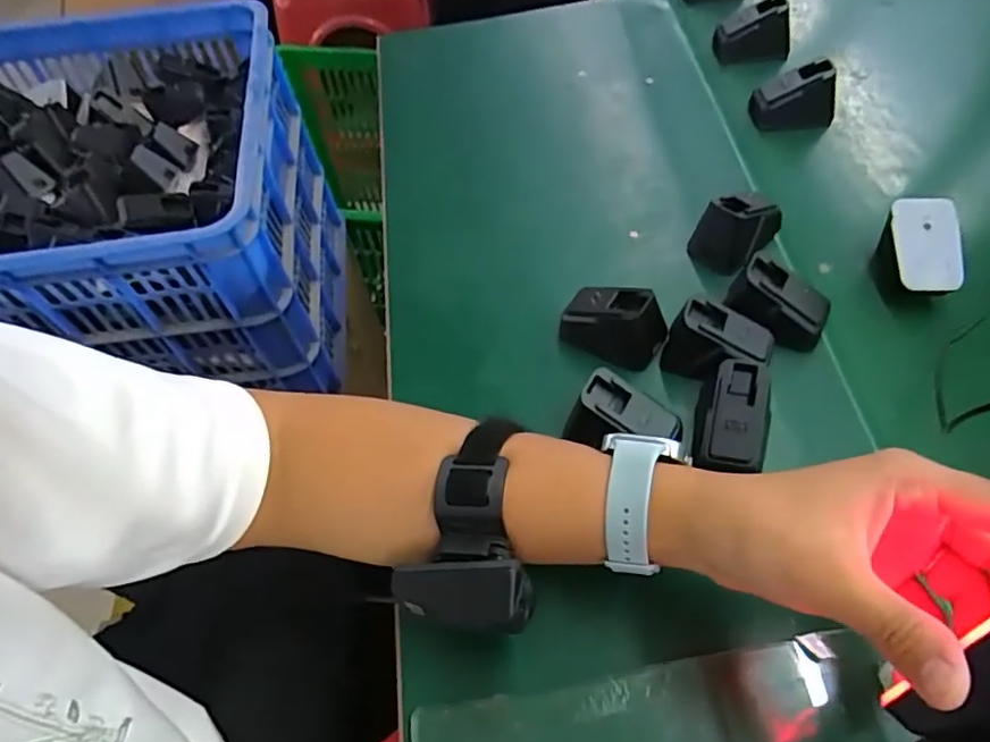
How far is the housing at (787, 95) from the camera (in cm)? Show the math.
Edge pixels: (748, 102), (835, 102)
Physical size ≈ 7.3 cm
Size in pixels = 835 - 748 = 87 px
Focal length ≈ 640 px
Depth = focal length · physical size / size in pixels = 640 · 7.3 / 87 = 53.7 cm
